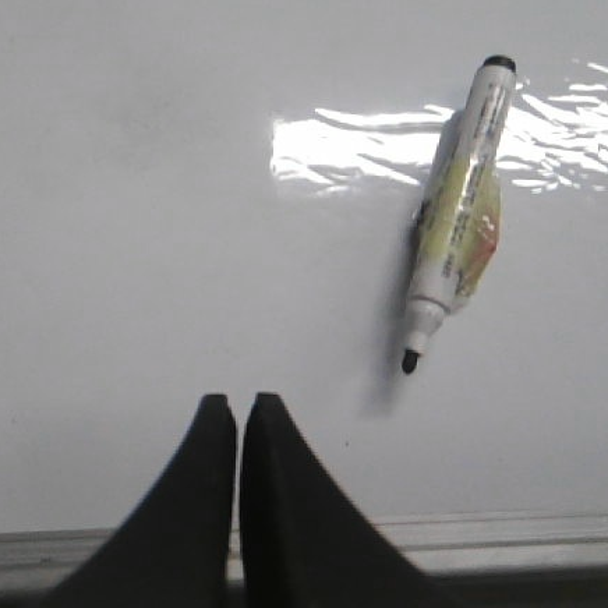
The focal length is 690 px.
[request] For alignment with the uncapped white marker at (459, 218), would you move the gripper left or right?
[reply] right
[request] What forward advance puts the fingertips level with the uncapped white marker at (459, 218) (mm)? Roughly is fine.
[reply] roughly 139 mm
